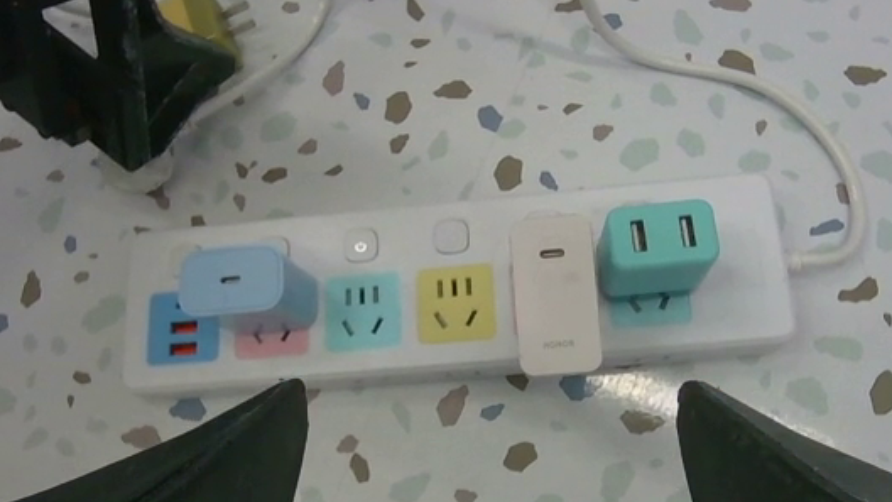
Which way would a fan aimed from the blue adapter at (247,288) at the white power strip at (450,300) push the air, right or left as seen by the camera?
1. right
2. left
Answer: 1
Looking from the camera, should the label 'the white power strip at (450,300) is on the right of the blue adapter at (247,288)' be rejected?
1. yes
2. no
Answer: 2
